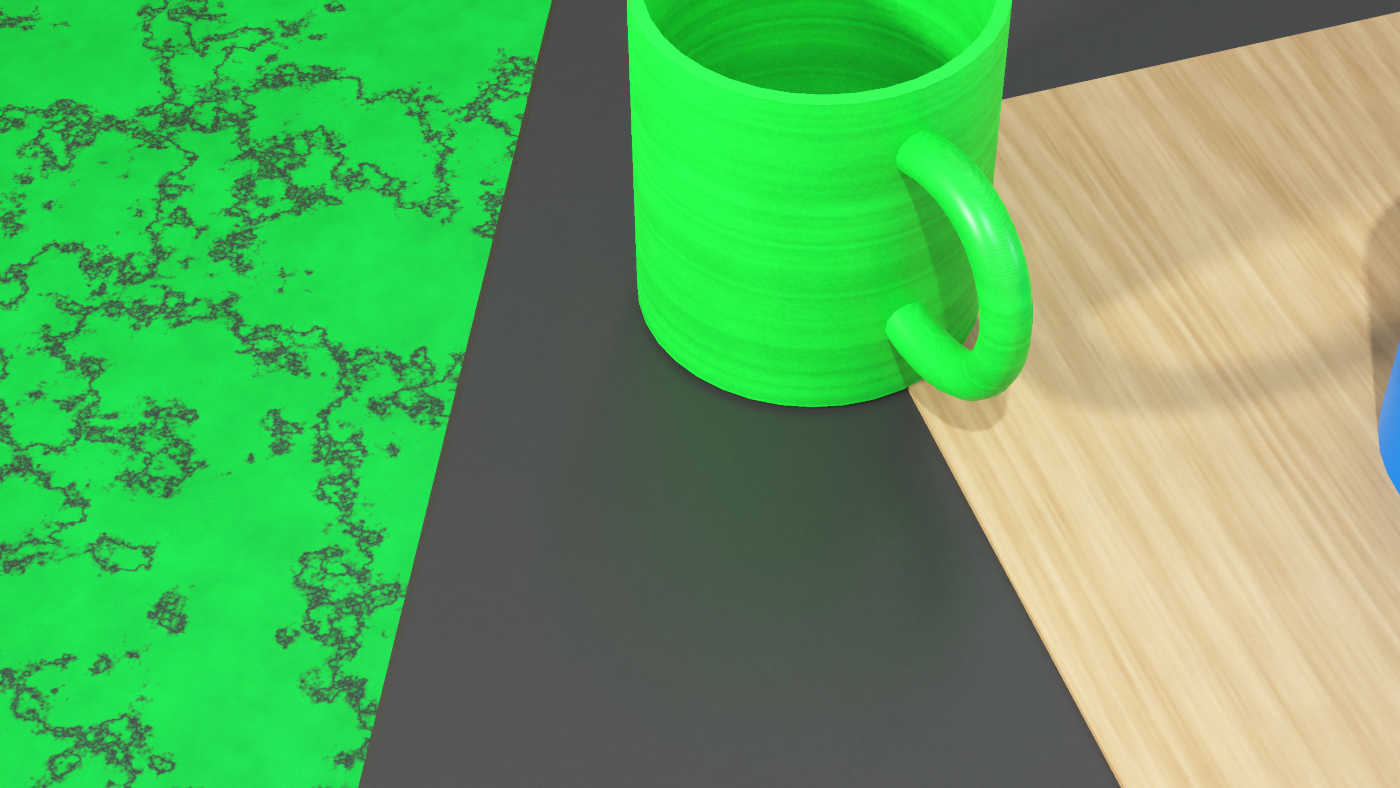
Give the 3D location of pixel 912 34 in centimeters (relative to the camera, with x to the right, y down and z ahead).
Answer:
(4.5, -7.6, 51.9)

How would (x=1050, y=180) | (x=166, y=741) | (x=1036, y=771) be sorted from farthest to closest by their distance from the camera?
(x=166, y=741)
(x=1050, y=180)
(x=1036, y=771)

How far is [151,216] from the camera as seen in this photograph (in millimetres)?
1937

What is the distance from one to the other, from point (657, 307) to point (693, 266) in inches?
0.94

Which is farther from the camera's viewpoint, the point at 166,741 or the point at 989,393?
the point at 166,741

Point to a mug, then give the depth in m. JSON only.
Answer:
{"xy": [826, 196], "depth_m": 0.466}

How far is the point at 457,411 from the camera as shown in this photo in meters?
0.510

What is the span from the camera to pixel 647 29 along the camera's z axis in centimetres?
46.6

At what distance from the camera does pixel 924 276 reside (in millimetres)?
491

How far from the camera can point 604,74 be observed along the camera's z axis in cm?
58.6

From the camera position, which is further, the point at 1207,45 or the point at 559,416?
the point at 1207,45

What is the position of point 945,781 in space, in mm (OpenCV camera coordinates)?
(44, 70, 445)

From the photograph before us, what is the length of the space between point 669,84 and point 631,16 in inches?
0.68

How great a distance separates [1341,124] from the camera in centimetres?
56.9

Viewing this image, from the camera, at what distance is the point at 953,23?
1.661 ft

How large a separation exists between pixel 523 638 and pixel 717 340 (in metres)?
0.076

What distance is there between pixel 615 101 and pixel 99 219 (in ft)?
4.695

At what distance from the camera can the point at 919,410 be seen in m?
0.509
